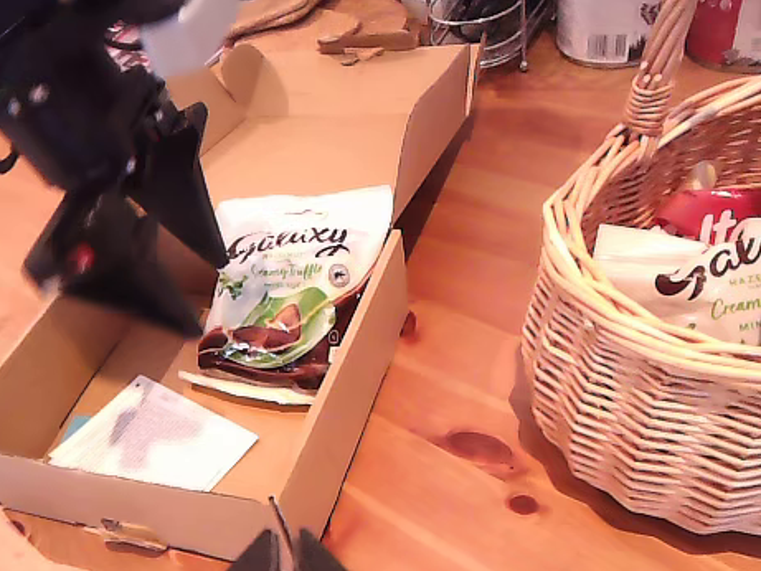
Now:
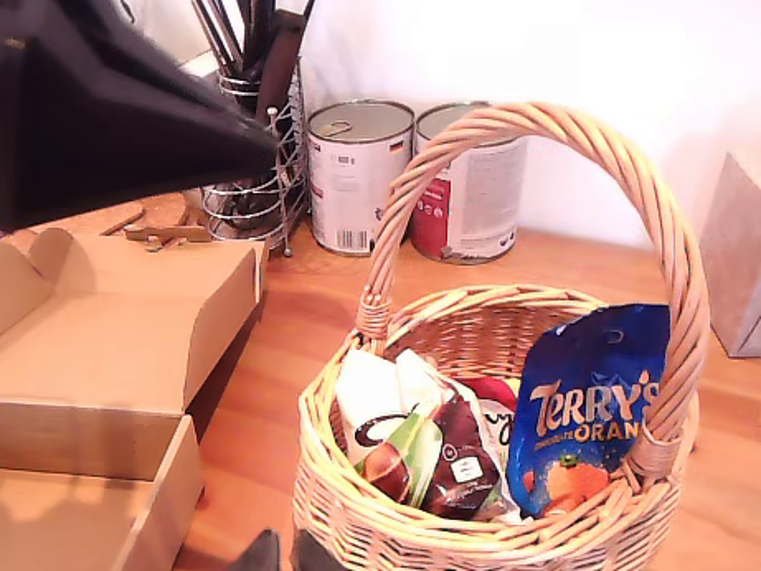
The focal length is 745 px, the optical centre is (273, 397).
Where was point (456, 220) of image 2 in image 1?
[750, 13]
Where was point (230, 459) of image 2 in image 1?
[440, 291]
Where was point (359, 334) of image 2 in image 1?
[624, 130]
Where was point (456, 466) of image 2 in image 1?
[748, 284]
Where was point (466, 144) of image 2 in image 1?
out of view
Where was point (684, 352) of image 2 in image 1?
out of view
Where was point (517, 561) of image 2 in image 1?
out of view
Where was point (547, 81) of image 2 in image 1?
out of view
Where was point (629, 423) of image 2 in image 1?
out of view
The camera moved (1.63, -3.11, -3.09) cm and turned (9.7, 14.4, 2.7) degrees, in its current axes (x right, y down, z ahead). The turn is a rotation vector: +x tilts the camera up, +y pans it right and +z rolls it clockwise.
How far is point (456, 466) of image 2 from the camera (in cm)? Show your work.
Same point in image 1: (748, 284)
Lens distortion: small
Without the rotation = (748, 284) rotated by (-9.7, -14.4, -2.7) degrees = (511, 402)
Parallax in y = 402 - 466 = -64 px
Pixels from centre = 402 - 397 = 5 px
Depth = (focal length * move down - pixels from centre * move ahead) / parallax = (745 * (-3.11) - 5 * (-3.09)) / (-64) = (-2316.95 - (-15.45)) / (-64) = -2301.5 / (-64) = 36.0 cm
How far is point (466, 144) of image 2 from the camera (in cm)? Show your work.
Same point in image 1: out of view, so can't triangulate
Depth by eye ≈ 34.0 cm
